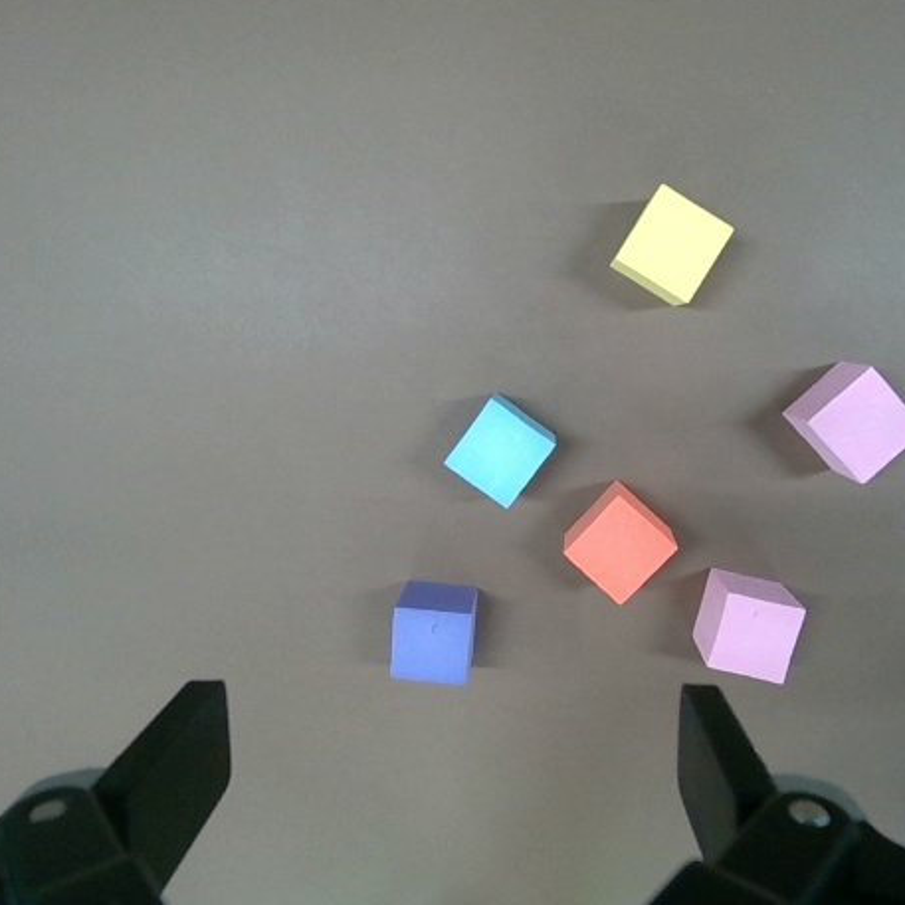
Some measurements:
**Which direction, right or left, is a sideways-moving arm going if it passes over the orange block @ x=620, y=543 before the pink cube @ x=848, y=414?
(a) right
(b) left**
a

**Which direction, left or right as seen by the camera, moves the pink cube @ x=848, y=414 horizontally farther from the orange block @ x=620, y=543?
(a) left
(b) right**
b

